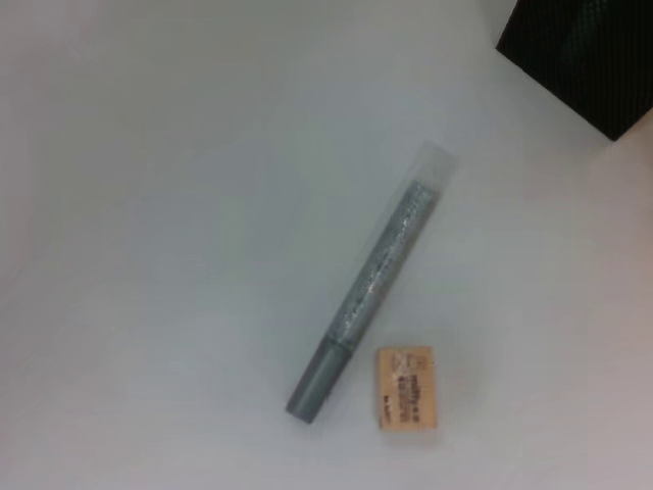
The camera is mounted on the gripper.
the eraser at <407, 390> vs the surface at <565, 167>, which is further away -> surface at <565, 167>
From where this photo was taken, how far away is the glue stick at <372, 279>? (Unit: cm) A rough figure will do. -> 26
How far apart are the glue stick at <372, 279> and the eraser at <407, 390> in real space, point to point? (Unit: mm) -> 50
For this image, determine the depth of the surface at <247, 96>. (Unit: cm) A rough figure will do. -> 29
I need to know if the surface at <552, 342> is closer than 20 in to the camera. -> yes
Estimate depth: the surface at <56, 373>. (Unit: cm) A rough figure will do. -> 25
